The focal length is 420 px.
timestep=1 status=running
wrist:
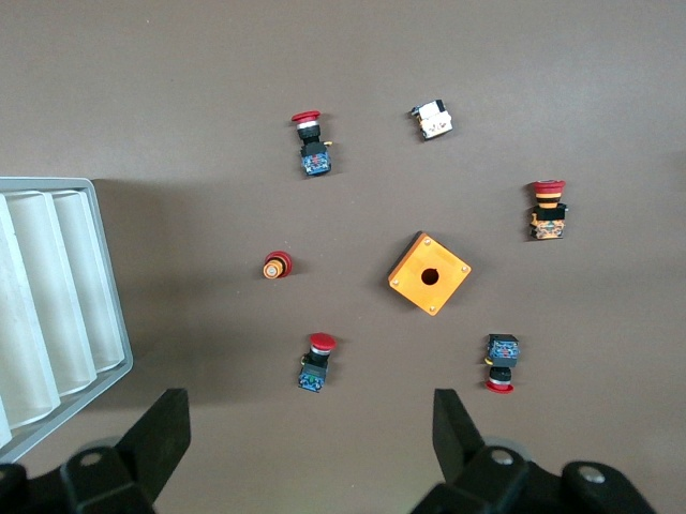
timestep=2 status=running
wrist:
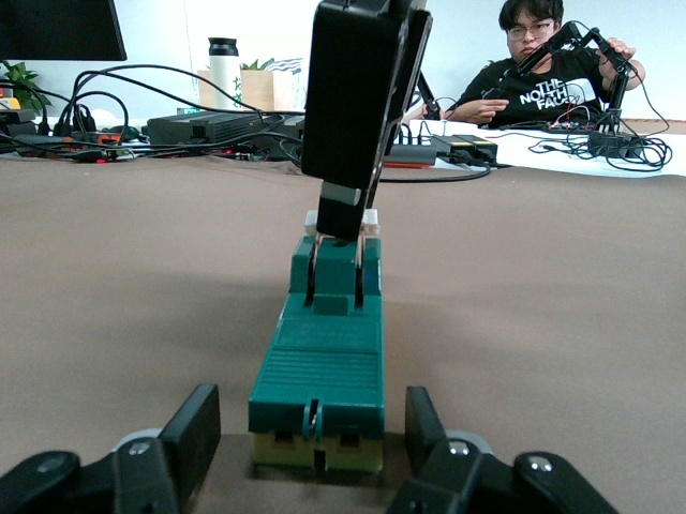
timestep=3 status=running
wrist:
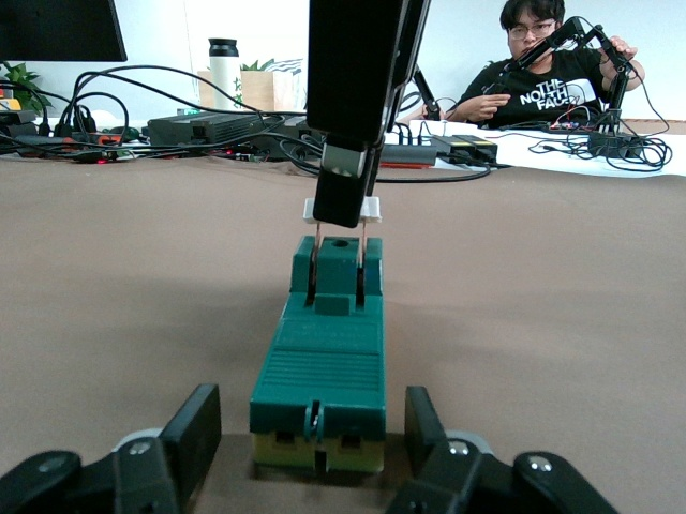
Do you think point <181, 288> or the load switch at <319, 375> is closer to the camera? The load switch at <319, 375>
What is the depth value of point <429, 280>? 27.4 centimetres
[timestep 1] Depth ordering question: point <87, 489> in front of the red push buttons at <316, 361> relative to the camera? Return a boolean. True
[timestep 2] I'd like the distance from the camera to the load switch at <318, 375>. 14.2 centimetres
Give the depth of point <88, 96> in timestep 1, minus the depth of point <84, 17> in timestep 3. -18.5 centimetres
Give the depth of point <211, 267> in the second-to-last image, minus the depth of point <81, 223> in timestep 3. -8.3 centimetres
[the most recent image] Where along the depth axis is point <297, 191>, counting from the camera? 47.8 centimetres
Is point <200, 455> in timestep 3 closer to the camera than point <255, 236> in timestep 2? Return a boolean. True
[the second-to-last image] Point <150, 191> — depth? 47.5 centimetres
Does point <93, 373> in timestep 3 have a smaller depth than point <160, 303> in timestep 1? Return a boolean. True
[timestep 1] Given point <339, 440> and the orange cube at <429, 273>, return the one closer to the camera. The orange cube at <429, 273>
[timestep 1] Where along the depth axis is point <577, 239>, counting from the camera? 55.7 centimetres
